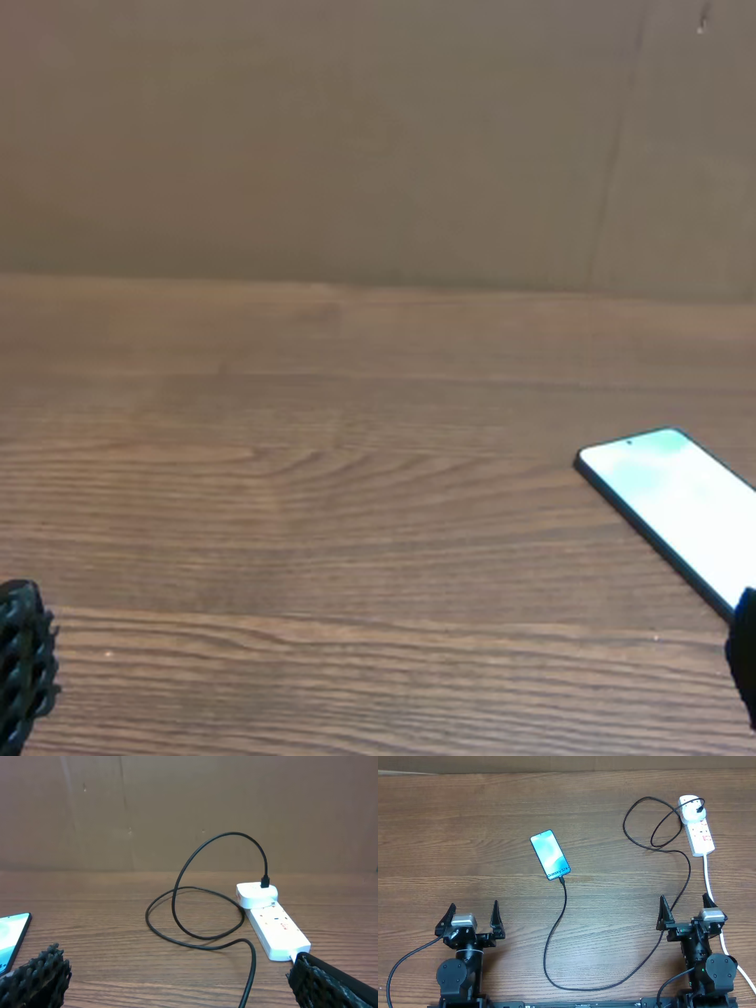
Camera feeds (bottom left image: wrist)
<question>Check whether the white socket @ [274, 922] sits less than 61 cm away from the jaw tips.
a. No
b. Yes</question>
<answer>b. Yes</answer>
